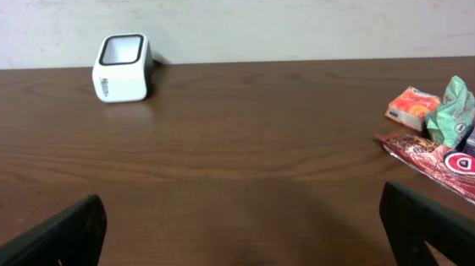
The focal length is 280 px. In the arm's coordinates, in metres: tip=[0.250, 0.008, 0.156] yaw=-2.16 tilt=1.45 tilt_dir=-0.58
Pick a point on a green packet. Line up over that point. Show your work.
Green packet: pixel (450, 121)
Spot straight below the gripper: below the image
Error right in the image: about 0.256 m
Error up in the image: about 0.216 m
Image right, in the arm's axes = (cos(yaw), sin(yaw)) = (cos(-2.16), sin(-2.16)) = (-0.556, -0.831)
Image up, in the arm's axes = (-sin(yaw), cos(yaw)) = (0.831, -0.556)
Move = error right * image right + error up * image up = 0.256 * (-0.556, -0.831) + 0.216 * (0.831, -0.556) = (0.037, -0.333) m
New position = tip + move = (0.250, 0.008) + (0.037, -0.333) = (0.287, -0.325) m
Length of the move = sqrt(0.037^2 + (-0.333)^2) = 0.335 m
Lined up already (within 0.02 m)? 0.335 >= 0.02, so no
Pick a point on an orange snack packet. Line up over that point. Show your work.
Orange snack packet: pixel (415, 102)
Spot straight below the gripper: below the image
Error right in the image: about 0.253 m
Error up in the image: about 0.281 m
Image right, in the arm's axes = (cos(yaw), sin(yaw)) = (cos(-2.16), sin(-2.16)) = (-0.556, -0.831)
Image up, in the arm's axes = (-sin(yaw), cos(yaw)) = (0.831, -0.556)
Move = error right * image right + error up * image up = 0.253 * (-0.556, -0.831) + 0.281 * (0.831, -0.556) = (0.093, -0.366) m
New position = tip + move = (0.250, 0.008) + (0.093, -0.366) = (0.343, -0.358) m
Length of the move = sqrt(0.093^2 + (-0.366)^2) = 0.378 m
Lined up already (within 0.02 m)? 0.378 >= 0.02, so no
